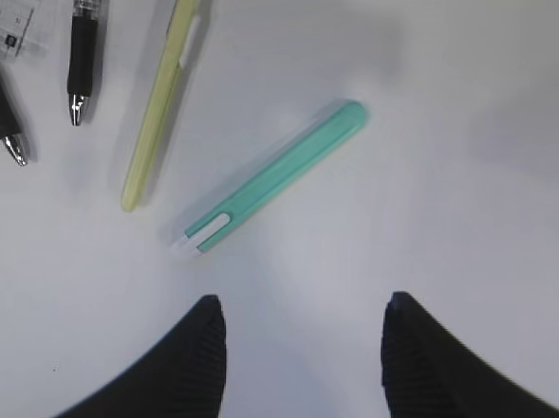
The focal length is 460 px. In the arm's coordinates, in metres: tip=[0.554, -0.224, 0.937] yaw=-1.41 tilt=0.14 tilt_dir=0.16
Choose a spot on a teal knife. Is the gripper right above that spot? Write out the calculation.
Teal knife: at (274, 174)
Where the gripper would land: (295, 182)
Gap right in the image ≈ -0.011 m
Gap up in the image ≈ 0.006 m
Image right, in the arm's axes = (cos(yaw), sin(yaw)) = (cos(-1.41), sin(-1.41)) = (0.160, -0.987)
Image up, in the arm's axes = (-sin(yaw), cos(yaw)) = (0.987, 0.160)
Move = gap right * image right + gap up * image up = -0.011 * (0.160, -0.987) + 0.006 * (0.987, 0.160) = (0.004, 0.012) m
Target = tip + move = (0.554, -0.224) + (0.004, 0.012) = (0.558, -0.212) m
Distance to move = sqrt(0.004^2 + 0.012^2) = 0.013 m
Lined up (within 0.02 m)? 0.013 < 0.02, so yes
